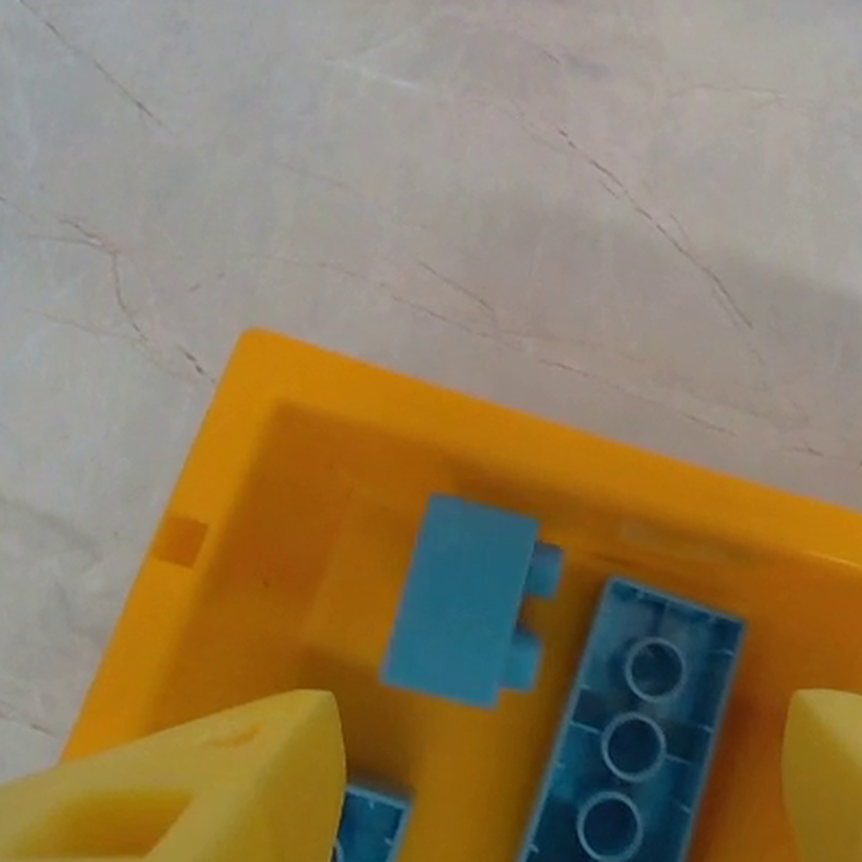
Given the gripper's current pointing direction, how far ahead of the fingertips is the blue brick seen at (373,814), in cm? 4.7
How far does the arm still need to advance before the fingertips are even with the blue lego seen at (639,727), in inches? 2.5
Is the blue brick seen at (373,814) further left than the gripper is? Yep
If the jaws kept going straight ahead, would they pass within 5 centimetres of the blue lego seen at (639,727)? Nope
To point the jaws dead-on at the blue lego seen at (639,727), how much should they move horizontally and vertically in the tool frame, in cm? right 1.7; down 6.4
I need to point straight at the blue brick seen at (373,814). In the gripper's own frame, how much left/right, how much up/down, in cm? left 3.6; down 7.1
